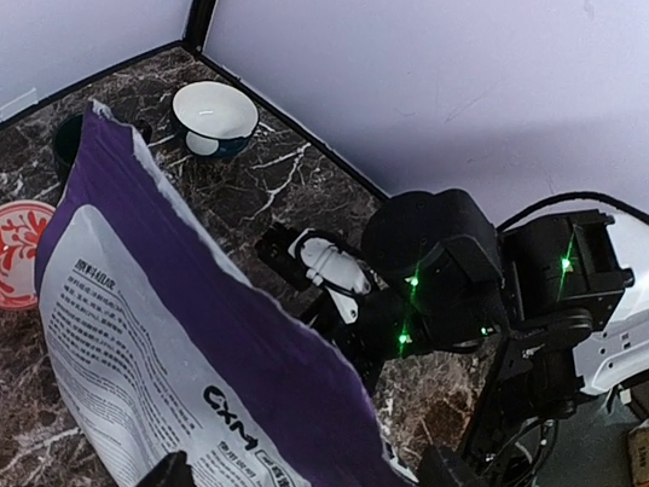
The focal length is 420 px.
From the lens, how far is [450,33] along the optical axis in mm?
485

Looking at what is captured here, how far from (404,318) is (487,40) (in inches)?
15.39

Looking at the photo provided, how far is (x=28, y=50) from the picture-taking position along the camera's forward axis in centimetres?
40.3

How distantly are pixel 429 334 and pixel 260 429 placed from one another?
0.174m

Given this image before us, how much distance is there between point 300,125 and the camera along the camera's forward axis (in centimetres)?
69.3

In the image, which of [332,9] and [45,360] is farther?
[332,9]

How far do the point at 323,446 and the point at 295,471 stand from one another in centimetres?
2.3

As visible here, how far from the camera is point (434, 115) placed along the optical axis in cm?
56.8

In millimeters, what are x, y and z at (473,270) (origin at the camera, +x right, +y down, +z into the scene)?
(86, 15, 229)

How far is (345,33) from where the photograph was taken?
1.846 feet

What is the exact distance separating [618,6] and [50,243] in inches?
22.65

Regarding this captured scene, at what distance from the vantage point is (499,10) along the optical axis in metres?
0.432

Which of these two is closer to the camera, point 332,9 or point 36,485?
point 36,485

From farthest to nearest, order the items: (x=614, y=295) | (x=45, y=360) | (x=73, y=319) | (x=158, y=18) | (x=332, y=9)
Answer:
1. (x=158, y=18)
2. (x=332, y=9)
3. (x=45, y=360)
4. (x=614, y=295)
5. (x=73, y=319)

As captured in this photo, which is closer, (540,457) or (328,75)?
(540,457)

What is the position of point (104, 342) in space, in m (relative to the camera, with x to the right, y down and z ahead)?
(-0.099, 0.045, 0.166)

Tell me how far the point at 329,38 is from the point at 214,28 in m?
0.236

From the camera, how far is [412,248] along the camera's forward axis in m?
0.226

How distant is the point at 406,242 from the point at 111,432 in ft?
0.655

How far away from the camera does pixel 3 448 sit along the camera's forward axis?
0.258 meters

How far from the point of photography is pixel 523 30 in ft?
1.415

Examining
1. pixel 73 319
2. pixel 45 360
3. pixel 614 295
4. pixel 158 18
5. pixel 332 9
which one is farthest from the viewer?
pixel 158 18

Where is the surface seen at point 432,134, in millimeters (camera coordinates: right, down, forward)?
(160, -160, 588)
